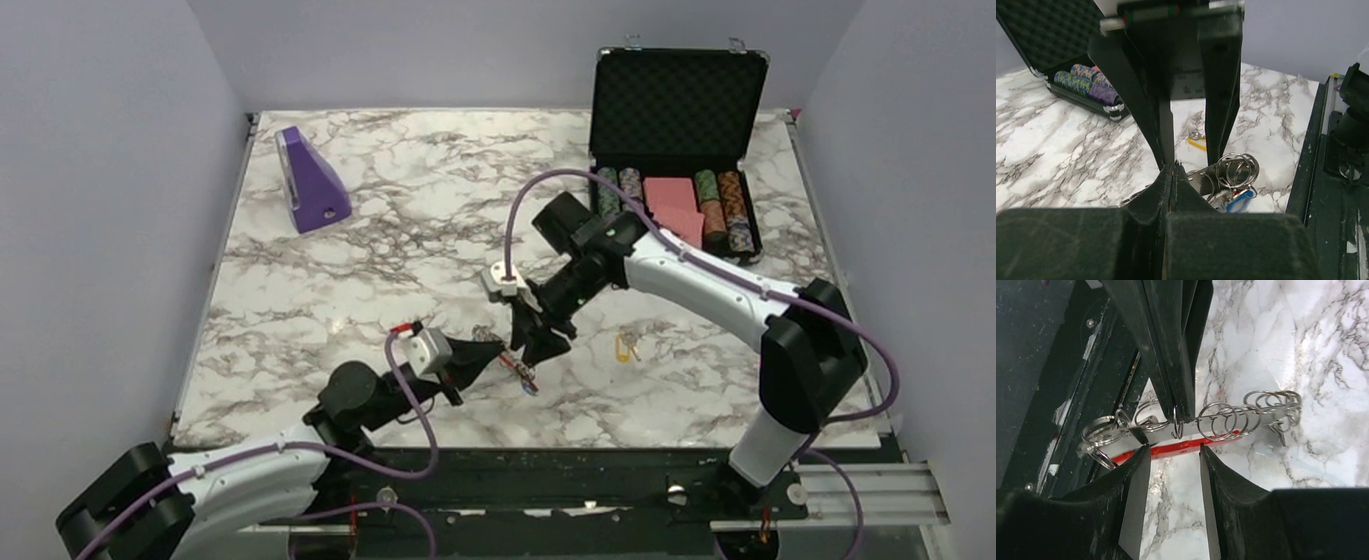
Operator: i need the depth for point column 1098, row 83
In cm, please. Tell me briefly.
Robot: The camera is 48.0 cm from point column 1098, row 83.
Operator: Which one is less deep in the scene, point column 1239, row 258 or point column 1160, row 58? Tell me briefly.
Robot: Point column 1239, row 258 is closest.
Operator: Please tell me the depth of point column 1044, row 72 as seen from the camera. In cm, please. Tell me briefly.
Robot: Approximately 49.7 cm.
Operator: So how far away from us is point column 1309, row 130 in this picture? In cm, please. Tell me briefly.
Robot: Maybe 45.7 cm.
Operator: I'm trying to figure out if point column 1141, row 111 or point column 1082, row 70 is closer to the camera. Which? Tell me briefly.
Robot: Point column 1141, row 111, I think.
